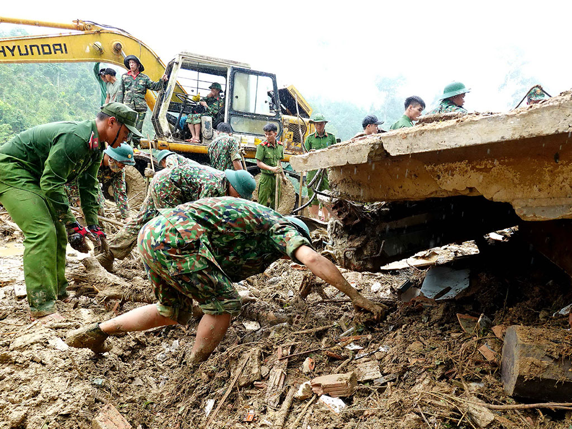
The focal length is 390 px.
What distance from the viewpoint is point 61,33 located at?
322 inches

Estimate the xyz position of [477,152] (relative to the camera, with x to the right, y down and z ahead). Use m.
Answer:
(1.03, -0.33, 2.06)

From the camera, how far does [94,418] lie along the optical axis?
2.30m

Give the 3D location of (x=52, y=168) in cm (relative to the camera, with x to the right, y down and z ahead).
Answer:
(-191, -38, 314)

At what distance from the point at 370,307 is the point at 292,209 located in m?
5.93

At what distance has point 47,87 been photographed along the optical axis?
22109 mm

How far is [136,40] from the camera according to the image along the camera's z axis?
8.69 m

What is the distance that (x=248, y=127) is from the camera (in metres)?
8.65

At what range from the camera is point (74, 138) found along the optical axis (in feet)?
10.6

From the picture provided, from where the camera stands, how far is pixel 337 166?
2738 mm

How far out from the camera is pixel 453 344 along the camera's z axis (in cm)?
233

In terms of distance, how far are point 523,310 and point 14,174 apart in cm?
400

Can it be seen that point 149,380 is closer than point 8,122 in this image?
Yes

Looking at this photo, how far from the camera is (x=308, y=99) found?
157 ft

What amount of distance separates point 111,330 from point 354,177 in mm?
2081

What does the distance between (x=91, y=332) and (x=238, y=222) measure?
130cm

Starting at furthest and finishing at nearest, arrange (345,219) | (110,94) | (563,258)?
(110,94)
(345,219)
(563,258)

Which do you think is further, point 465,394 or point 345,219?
point 345,219

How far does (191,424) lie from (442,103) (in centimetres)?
418

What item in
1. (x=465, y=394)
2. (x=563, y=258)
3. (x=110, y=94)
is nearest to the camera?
(x=465, y=394)

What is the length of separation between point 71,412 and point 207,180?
86.6 inches

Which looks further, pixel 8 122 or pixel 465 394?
pixel 8 122

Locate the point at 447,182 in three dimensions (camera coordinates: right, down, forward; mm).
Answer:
(965, -192, 2297)
